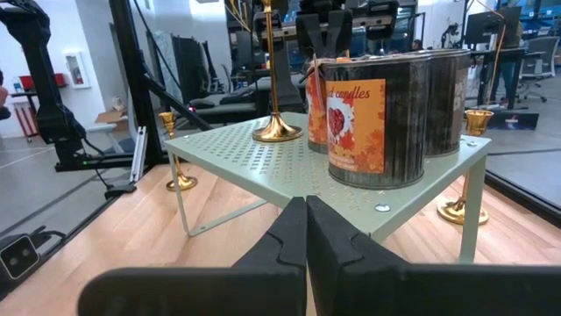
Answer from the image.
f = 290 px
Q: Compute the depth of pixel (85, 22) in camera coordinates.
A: The depth is 3285 millimeters.
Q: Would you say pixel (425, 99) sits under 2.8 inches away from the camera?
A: No.
